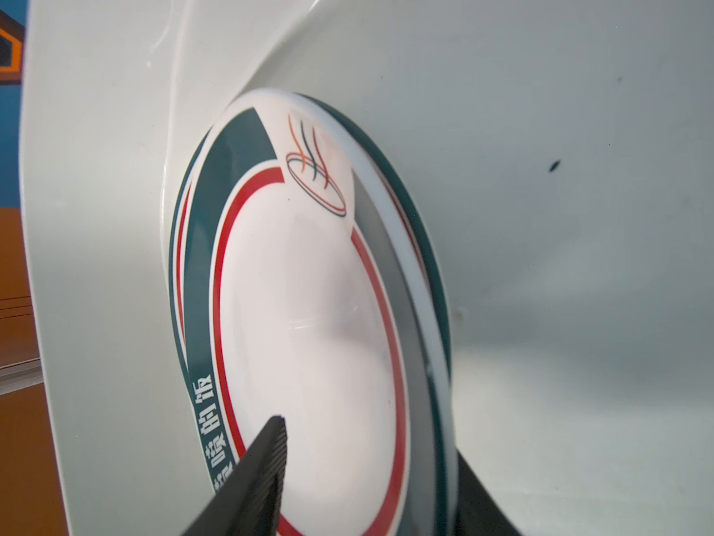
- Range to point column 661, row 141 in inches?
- 2.9 inches.
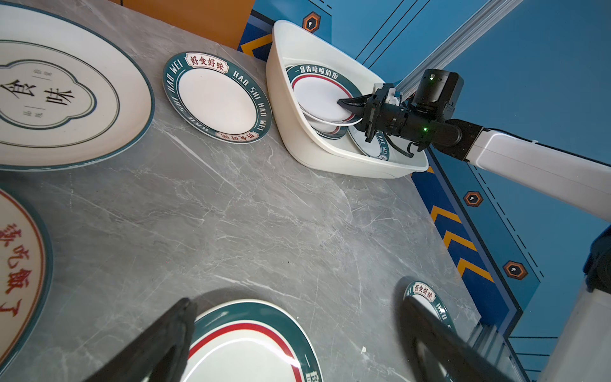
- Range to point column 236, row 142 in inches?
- 13.4 inches.
